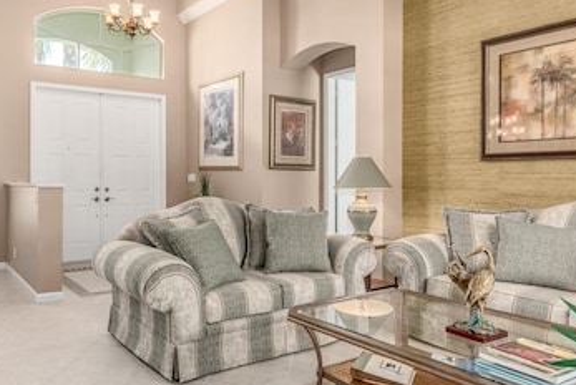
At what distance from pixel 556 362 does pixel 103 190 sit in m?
6.32

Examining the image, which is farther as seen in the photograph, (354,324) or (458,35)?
(458,35)

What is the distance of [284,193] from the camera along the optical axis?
233 inches

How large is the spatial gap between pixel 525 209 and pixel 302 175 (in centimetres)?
253

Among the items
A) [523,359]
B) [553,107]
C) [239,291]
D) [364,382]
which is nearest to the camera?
[523,359]

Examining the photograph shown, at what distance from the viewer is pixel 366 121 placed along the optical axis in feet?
16.1

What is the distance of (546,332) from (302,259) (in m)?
1.52

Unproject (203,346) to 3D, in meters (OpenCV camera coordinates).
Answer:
(-0.49, 0.87, 2.90)

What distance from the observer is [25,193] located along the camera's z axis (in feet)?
15.4

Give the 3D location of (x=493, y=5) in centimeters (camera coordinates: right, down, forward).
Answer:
(157, -147, 433)

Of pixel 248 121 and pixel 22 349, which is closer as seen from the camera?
pixel 22 349

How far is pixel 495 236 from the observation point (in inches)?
151

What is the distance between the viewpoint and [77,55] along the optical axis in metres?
6.14

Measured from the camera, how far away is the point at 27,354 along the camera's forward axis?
10.2ft

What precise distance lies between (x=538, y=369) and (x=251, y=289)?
63.3 inches

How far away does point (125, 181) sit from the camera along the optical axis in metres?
6.56

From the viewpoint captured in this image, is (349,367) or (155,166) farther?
(155,166)

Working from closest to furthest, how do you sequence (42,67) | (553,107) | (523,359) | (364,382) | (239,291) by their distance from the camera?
1. (523,359)
2. (364,382)
3. (239,291)
4. (553,107)
5. (42,67)

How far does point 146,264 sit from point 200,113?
4.15 metres

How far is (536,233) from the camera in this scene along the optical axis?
11.6ft

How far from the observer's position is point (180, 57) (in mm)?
6931

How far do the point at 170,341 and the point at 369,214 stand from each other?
7.25 feet

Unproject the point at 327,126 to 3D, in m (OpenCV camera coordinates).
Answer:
(0.43, -0.78, 6.22)
